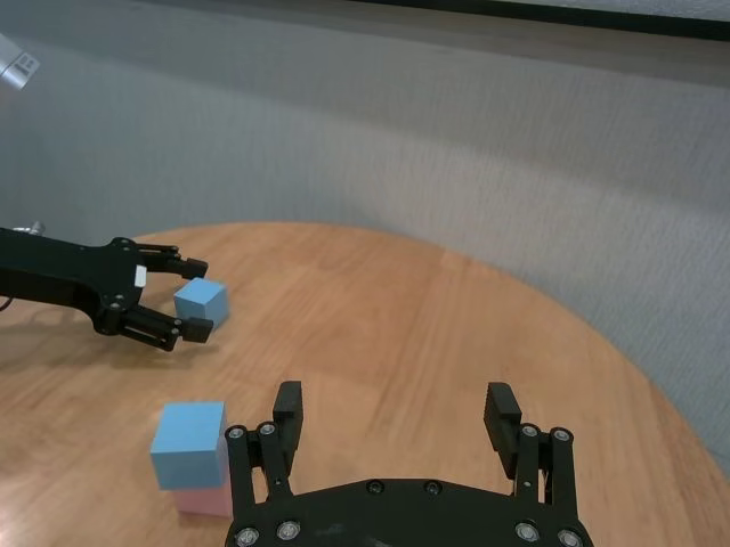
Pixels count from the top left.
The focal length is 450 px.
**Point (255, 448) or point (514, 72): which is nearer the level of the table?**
point (255, 448)

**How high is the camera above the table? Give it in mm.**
244 mm

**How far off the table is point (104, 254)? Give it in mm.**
65 mm

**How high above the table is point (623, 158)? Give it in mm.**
142 mm

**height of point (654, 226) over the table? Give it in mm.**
91 mm

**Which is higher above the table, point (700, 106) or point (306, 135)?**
point (700, 106)

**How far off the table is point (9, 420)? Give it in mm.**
0 mm

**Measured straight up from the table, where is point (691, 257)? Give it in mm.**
73 mm

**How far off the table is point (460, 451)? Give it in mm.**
0 mm

